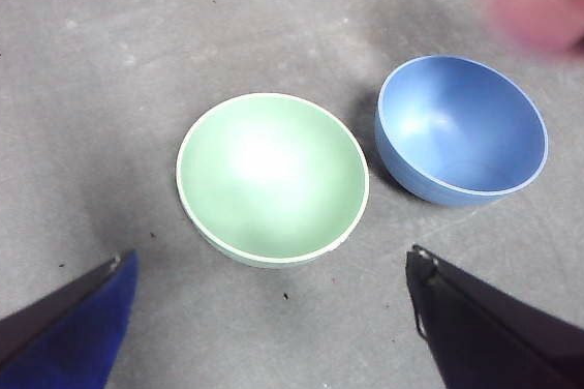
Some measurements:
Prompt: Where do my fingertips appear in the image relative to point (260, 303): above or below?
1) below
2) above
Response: 2

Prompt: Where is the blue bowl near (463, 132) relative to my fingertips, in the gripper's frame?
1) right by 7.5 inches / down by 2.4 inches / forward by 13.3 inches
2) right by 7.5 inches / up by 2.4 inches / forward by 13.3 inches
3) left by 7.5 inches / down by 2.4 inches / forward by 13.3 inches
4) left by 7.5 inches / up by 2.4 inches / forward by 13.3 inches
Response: 1

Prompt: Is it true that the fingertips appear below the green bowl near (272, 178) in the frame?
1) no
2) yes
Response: 2

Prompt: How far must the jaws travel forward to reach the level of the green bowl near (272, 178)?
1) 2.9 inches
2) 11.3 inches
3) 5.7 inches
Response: 2

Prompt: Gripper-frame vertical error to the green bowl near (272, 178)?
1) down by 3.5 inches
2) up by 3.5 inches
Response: 1

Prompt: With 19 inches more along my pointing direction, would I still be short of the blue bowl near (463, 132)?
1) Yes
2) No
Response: 2

